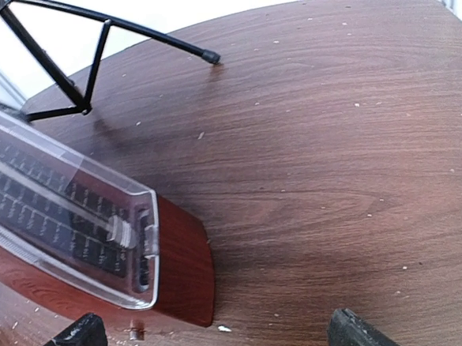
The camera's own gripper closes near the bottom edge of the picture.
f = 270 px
How deep is the tripod leg near (208, 55) relative to the fingertips, in the gripper's pointing direction, in metres? Number only.

0.318

need to line up on the tripod leg near (208, 55), how much each way
Answer in metres.

0.008 left, 0.119 up

